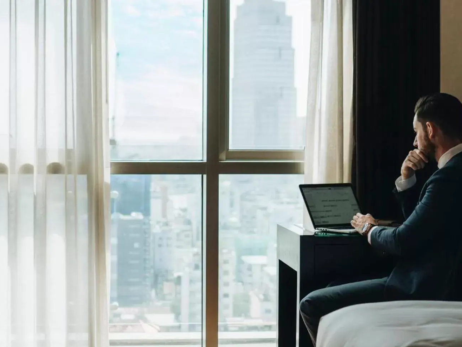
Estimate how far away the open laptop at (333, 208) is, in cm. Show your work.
Endpoints: (306, 207), (359, 207)
Real size ≈ 22.7 cm
Apparent size = 359 − 306 = 53 px
Focal length ≈ 650 px
Depth = focal length × real size / apparent size = 650 × 22.7 / 53 = 278.4 cm
